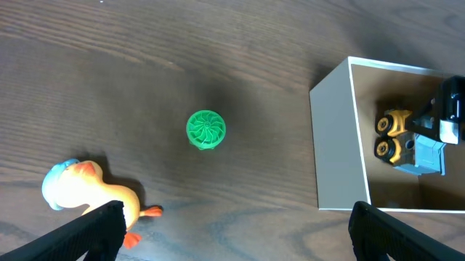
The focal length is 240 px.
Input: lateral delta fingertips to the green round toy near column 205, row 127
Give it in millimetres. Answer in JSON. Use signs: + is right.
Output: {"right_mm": -37}
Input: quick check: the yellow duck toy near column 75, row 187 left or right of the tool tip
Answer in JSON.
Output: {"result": "left"}
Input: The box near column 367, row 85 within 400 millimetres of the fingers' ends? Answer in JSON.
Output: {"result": true}
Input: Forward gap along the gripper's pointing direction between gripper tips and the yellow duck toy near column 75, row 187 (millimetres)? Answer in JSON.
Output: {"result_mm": 120}
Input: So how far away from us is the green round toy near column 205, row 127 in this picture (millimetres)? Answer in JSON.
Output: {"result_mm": 305}
